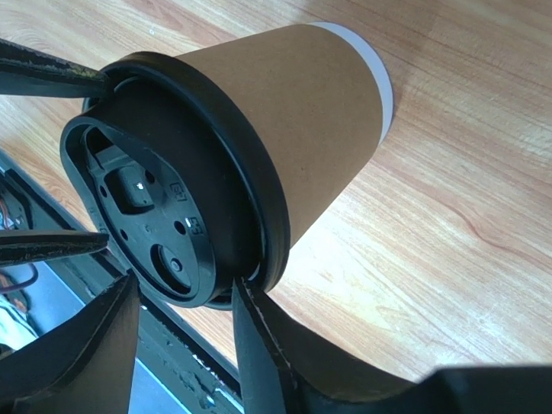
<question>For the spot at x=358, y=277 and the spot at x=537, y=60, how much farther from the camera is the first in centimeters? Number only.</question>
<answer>9.5</answer>
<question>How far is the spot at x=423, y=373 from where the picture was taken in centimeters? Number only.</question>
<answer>26.6</answer>
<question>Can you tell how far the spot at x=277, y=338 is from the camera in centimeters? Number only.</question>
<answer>9.5</answer>
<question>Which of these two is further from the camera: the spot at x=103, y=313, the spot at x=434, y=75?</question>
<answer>spot at x=434, y=75</answer>
